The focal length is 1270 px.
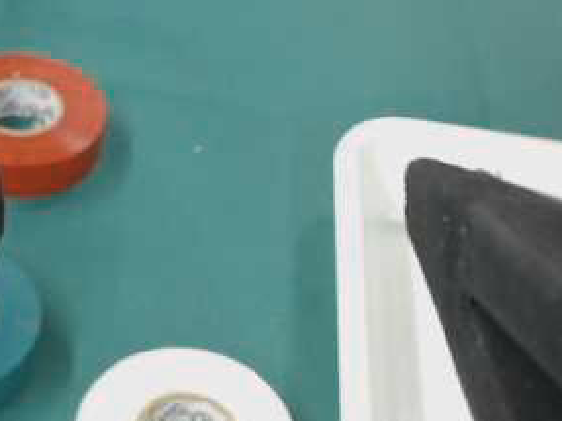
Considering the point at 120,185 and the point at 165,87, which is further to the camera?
the point at 165,87

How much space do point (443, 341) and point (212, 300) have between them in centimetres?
9.0

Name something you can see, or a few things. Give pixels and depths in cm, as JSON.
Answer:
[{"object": "case", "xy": [369, 337], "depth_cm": 43.6}]

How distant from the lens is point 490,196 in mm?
131

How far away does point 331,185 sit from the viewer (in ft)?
1.800

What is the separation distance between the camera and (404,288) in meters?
0.512

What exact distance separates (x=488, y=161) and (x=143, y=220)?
144 mm

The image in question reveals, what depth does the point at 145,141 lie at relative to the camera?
548mm

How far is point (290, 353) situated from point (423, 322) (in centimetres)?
5.7

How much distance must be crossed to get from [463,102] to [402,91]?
0.096 feet

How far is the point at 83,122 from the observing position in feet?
1.726

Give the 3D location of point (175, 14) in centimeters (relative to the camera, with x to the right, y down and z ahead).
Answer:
(-5.2, -9.6, 61.7)

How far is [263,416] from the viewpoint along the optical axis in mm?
417

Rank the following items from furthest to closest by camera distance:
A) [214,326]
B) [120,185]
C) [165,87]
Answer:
[165,87] → [120,185] → [214,326]

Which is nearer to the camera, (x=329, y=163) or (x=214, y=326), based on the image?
(x=214, y=326)

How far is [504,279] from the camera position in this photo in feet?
0.401

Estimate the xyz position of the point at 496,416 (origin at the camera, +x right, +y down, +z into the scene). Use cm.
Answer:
(2.1, 2.0, 12.9)

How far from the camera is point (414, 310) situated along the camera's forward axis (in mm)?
504
